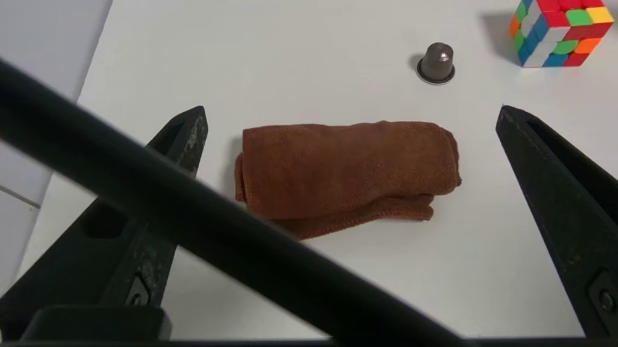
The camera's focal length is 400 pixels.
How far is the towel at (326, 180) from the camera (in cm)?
29.2
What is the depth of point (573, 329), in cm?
26.1
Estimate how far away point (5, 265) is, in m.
0.298
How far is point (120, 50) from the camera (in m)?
0.420
